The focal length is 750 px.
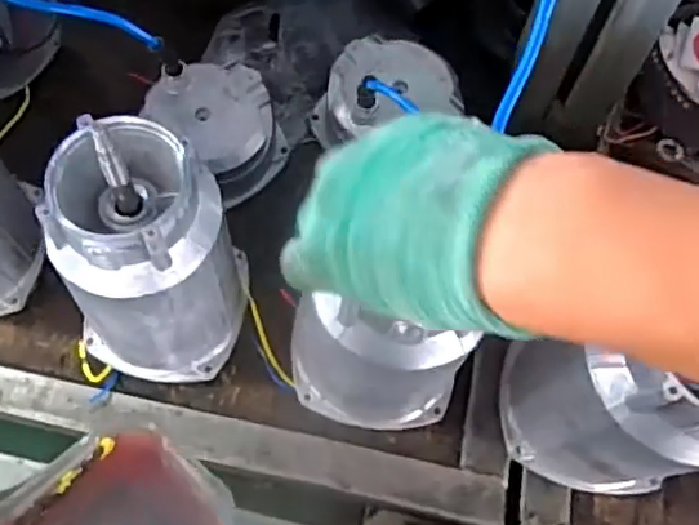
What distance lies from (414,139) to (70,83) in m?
0.54

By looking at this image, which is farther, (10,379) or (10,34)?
(10,34)

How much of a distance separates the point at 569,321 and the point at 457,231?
1.88 inches

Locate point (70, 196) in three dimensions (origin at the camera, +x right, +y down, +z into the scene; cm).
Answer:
(-17.8, -4.2, 46.5)

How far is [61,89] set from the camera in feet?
2.39

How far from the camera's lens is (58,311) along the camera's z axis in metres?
0.64

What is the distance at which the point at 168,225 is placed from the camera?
45.3 cm

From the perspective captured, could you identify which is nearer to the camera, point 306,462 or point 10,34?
point 306,462

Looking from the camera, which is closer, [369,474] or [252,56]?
[369,474]

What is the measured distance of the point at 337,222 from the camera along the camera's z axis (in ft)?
1.02

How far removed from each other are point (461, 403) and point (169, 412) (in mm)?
235

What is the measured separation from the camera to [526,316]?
268mm

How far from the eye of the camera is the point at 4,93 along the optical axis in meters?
0.70

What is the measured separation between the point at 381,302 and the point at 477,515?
362mm

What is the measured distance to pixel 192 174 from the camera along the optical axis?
479mm

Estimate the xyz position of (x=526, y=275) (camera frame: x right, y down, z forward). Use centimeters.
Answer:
(5.9, 0.4, 26.4)

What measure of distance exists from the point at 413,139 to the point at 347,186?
0.108 ft

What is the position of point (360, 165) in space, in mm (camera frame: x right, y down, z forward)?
(4, -41, 314)

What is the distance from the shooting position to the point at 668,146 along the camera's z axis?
733 millimetres

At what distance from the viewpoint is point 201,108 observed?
64.9 cm

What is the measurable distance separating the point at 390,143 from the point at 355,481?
0.36 metres
